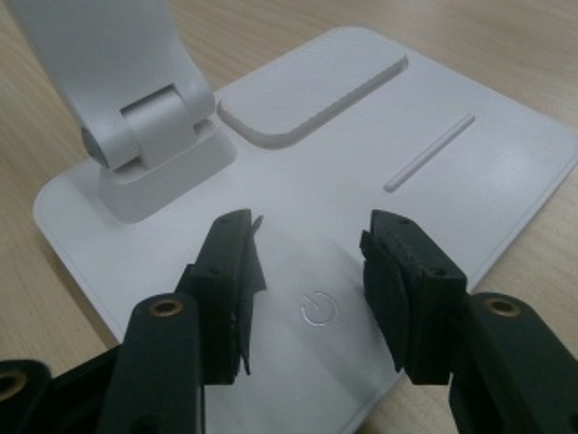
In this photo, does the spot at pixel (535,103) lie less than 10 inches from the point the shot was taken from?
Yes.

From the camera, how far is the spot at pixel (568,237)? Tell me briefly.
Estimated at 5.5 inches.

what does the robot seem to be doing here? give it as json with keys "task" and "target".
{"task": "reaching toward the base of a white device, maybe to press its power button", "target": "power button"}

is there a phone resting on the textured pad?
no, the textured pad is empty.

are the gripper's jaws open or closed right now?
the jaws are open, with a gap between them.

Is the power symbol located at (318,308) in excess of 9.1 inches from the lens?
No.

